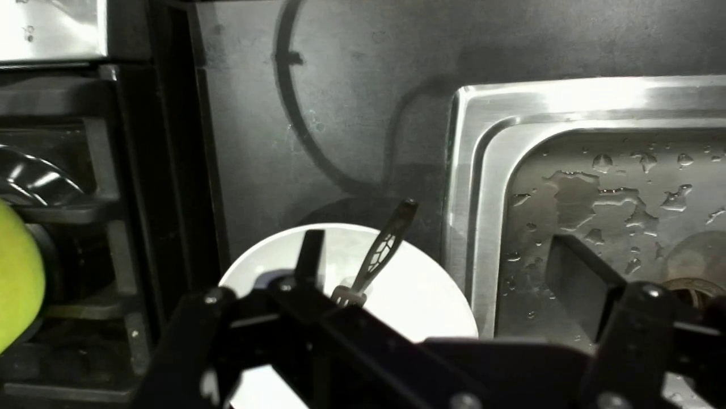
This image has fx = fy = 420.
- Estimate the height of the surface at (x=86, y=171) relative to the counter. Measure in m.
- 0.034 m.
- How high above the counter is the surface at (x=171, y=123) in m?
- 0.033 m.
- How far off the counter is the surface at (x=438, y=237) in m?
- 0.000 m.
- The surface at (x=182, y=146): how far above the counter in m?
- 0.025 m.
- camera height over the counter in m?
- 0.303 m.
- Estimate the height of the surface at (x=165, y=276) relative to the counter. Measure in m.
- 0.067 m.
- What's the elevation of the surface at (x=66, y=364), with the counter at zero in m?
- 0.031 m.
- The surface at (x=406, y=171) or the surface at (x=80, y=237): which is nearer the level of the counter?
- The surface at (x=406, y=171).
